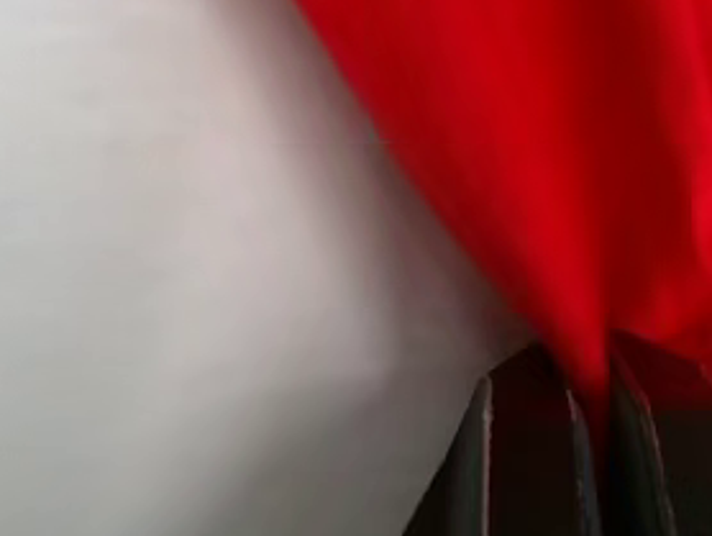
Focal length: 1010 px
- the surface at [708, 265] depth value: 9.3 cm
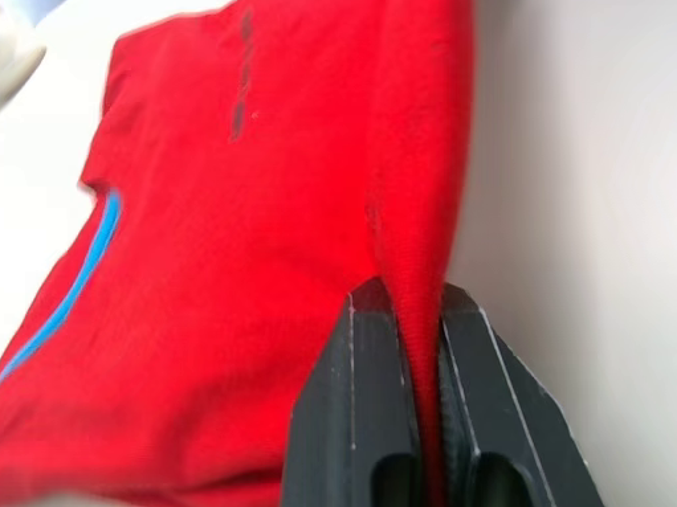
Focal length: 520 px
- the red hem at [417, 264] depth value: 7.7 cm
